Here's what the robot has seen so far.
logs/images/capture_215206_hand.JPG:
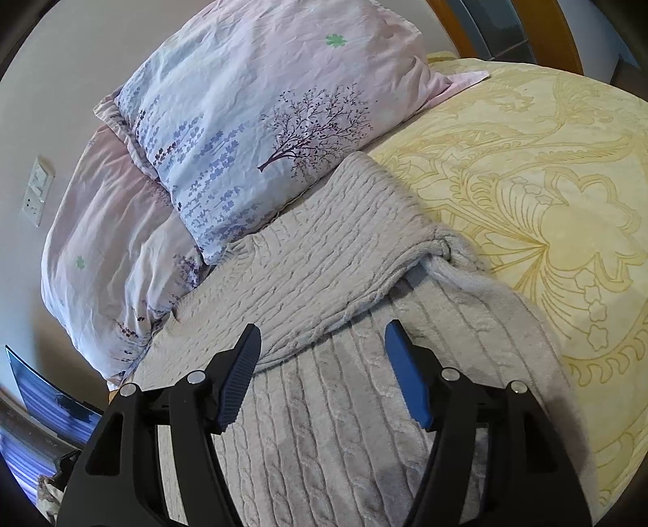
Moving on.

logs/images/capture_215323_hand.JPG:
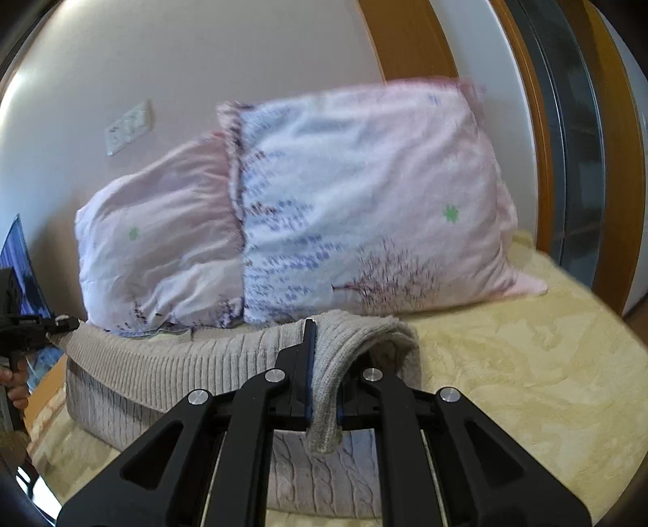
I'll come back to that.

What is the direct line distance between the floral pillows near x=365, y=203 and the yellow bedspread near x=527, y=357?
10.6 inches

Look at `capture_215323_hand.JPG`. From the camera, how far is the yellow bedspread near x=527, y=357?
7.6 inches

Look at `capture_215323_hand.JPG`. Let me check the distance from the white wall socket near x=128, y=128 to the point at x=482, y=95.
30.8 inches

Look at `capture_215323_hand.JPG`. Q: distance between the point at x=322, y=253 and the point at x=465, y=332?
8.2 inches

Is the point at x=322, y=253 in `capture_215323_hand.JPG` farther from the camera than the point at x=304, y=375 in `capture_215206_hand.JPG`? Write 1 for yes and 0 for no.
1

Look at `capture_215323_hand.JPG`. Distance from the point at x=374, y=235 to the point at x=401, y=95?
9.6 inches

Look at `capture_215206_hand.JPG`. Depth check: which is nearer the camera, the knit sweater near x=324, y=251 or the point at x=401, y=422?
The point at x=401, y=422

